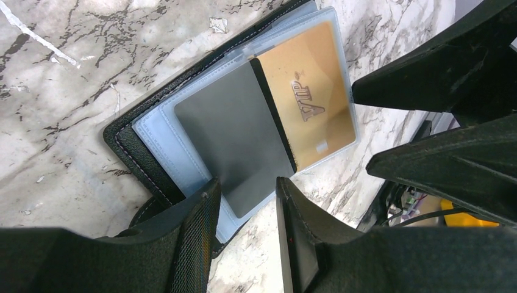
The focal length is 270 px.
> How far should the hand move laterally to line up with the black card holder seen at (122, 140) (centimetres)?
5 to the left
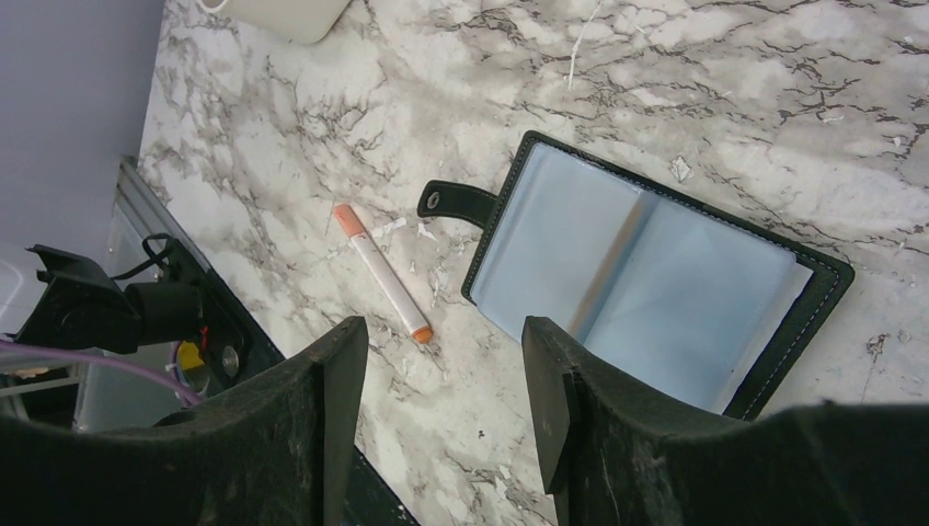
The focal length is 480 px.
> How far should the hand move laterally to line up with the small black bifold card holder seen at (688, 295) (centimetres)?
10 to the right
